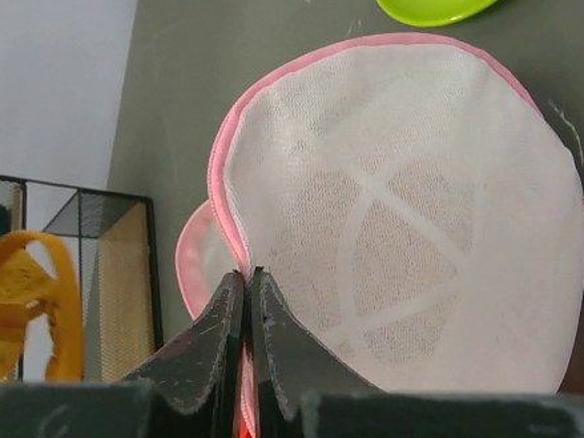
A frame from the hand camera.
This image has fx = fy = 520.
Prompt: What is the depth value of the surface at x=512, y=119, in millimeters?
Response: 182 mm.

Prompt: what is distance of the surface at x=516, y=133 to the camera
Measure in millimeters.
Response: 183 mm.

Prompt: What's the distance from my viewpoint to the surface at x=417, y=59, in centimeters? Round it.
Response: 17 cm.

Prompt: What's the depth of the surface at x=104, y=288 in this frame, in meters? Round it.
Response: 0.71 m.

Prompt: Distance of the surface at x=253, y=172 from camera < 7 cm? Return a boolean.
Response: False

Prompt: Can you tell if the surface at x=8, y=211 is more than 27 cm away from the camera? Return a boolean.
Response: True

